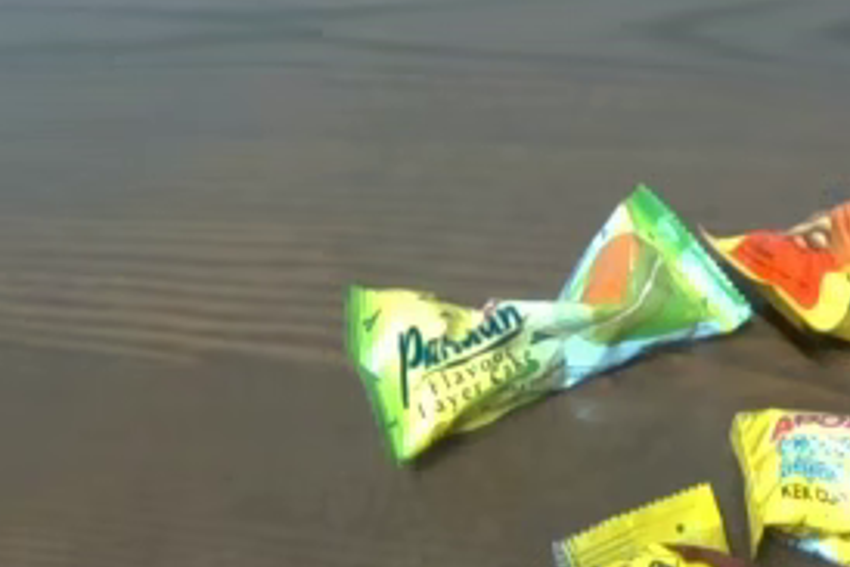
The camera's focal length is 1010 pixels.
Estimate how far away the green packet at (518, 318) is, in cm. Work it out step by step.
Physical span ≈ 11.2 cm
Opposite edges: (364, 381), (698, 247)
Span in the image = √((698 − 364)² + (381 − 247)²) = 360 px
Depth = focal length × physical span / span in the image = 1010 × 11.2 / 360 = 31.4 cm
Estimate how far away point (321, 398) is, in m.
0.33
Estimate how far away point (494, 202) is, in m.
0.40
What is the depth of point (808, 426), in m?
0.27
